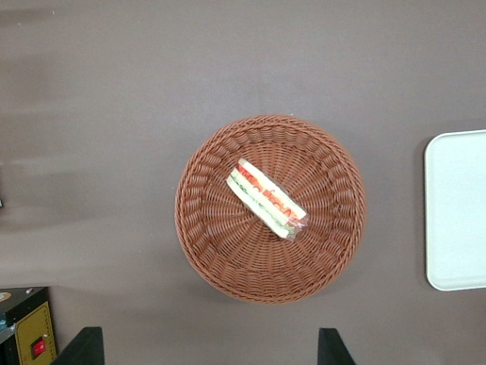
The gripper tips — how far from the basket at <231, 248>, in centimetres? 44.8 centimetres
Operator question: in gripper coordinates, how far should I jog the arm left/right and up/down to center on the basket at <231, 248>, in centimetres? 0.2 centimetres to the left / 7.6 centimetres down
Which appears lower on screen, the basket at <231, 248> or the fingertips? the fingertips
